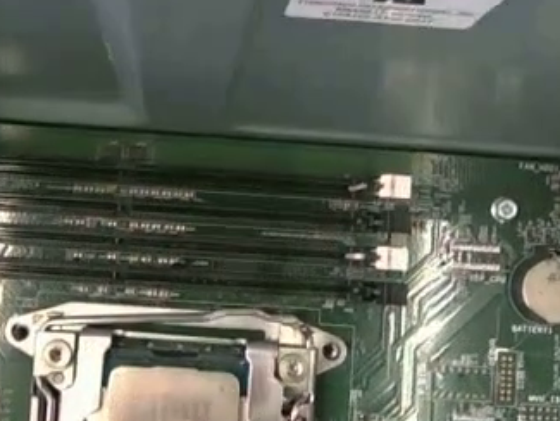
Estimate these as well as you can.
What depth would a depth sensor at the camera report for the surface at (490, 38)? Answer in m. around 0.121 m
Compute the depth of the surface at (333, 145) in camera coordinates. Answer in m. around 0.214 m
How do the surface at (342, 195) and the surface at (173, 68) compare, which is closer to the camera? the surface at (173, 68)
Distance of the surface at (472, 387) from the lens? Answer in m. around 0.218 m
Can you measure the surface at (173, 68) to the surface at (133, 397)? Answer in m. around 0.100 m
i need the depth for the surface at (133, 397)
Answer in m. around 0.194 m
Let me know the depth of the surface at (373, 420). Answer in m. around 0.212 m
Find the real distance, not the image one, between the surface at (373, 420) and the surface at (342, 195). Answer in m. around 0.069 m
